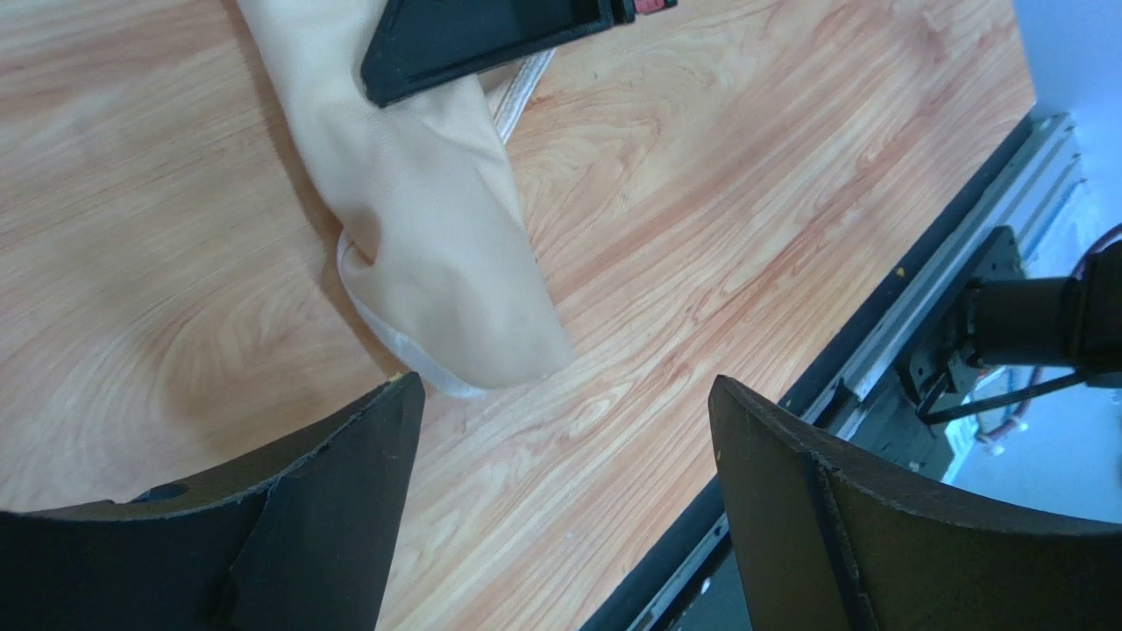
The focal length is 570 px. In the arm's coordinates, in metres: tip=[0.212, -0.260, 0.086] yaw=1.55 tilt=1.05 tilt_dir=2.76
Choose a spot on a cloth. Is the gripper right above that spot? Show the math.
Cloth: at (407, 163)
Spot straight below the gripper: (489, 385)
Error right in the image: about -0.030 m
Error up in the image: about 0.070 m
Image right, in the arm's axes = (cos(yaw), sin(yaw)) = (cos(1.55), sin(1.55)) = (0.021, 1.000)
Image up, in the arm's axes = (-sin(yaw), cos(yaw)) = (-1.000, 0.021)
Move = error right * image right + error up * image up = -0.030 * (0.021, 1.000) + 0.070 * (-1.000, 0.021) = (-0.071, -0.029) m
New position = tip + move = (0.212, -0.260) + (-0.071, -0.029) = (0.141, -0.289) m
Length of the move = sqrt((-0.071)^2 + (-0.029)^2) = 0.077 m
Lined up (within 0.02 m)? 0.077 >= 0.02, so no
